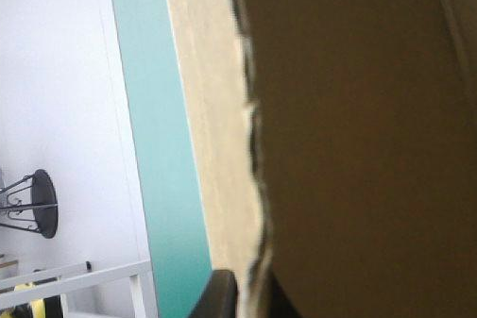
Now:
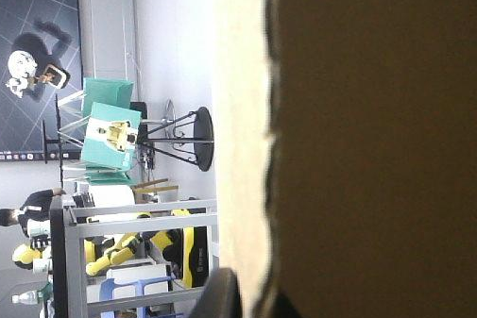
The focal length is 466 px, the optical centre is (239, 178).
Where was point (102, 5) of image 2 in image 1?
out of view
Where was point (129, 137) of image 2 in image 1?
out of view
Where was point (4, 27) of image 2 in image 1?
out of view
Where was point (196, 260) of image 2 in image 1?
out of view
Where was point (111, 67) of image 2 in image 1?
out of view
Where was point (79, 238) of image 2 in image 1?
out of view
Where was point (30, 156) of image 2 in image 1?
out of view
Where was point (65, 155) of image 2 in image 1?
out of view
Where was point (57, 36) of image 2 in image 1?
out of view
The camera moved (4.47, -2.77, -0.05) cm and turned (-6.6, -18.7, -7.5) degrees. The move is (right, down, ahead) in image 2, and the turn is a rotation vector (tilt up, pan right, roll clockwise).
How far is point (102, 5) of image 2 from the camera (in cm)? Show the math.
In image 1: out of view, so can't triangulate
Estimated depth ≈ 483.0 cm
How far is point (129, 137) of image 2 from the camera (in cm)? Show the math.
In image 1: out of view, so can't triangulate
Estimated depth ≈ 283.6 cm
